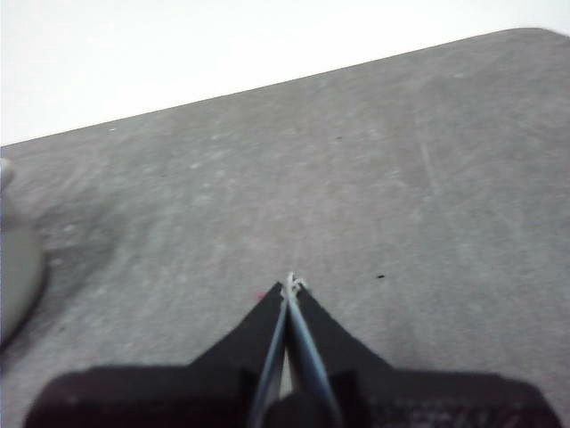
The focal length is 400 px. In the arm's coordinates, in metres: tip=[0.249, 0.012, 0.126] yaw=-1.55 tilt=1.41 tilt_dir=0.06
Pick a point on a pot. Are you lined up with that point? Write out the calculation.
Pot: at (16, 268)
Going straight down, the gripper lands: below the picture
Error right in the picture ~ -0.228 m
Error up in the picture ~ 0.141 m
Picture right, in the arm's axes = (cos(yaw), sin(yaw)) = (cos(-1.55), sin(-1.55)) = (0.021, -1.000)
Picture up, in the arm's axes = (-sin(yaw), cos(yaw)) = (1.000, 0.021)
Move = error right * picture right + error up * picture up = -0.228 * (0.021, -1.000) + 0.141 * (1.000, 0.021) = (0.136, 0.231) m
New position = tip + move = (0.249, 0.012) + (0.136, 0.231) = (0.385, 0.243) m
Length of the move = sqrt(0.136**2 + 0.231**2) = 0.268 m
Lined up (within 0.02 m)? 0.268 >= 0.02, so no
